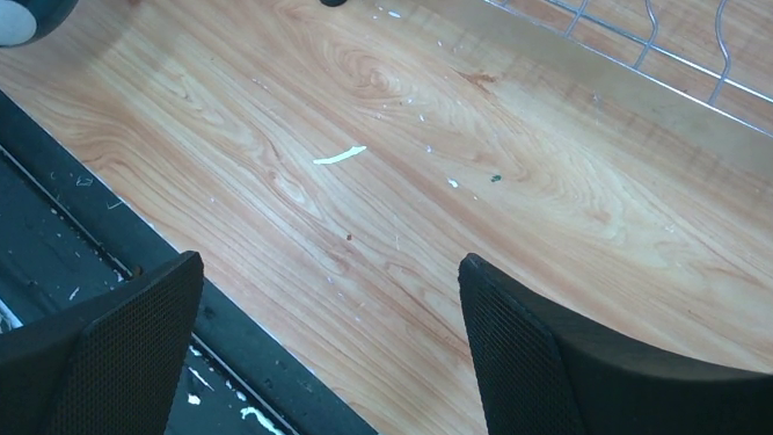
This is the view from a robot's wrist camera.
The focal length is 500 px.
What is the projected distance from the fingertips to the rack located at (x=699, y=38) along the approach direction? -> approximately 189mm
